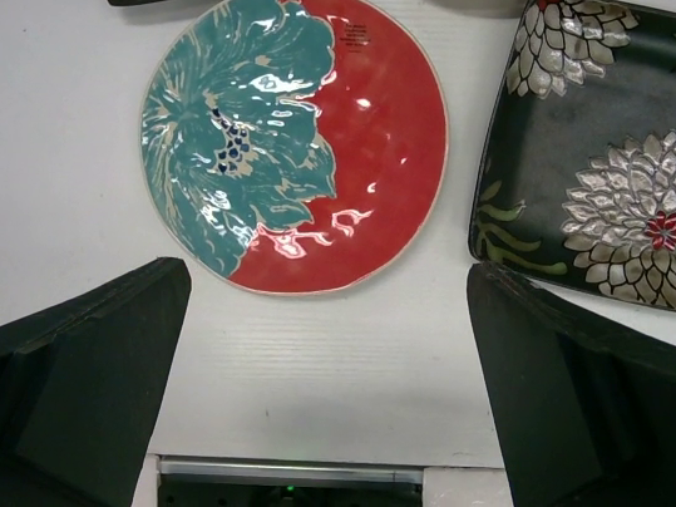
Gripper yanks the dark flowered rectangle sideways, camera view: which way does it go, right or left?
left
Bucketing x into two bins where bin 0 is the right half, which does the dark flowered rectangle fall in, column 0 or column 1?
column 0
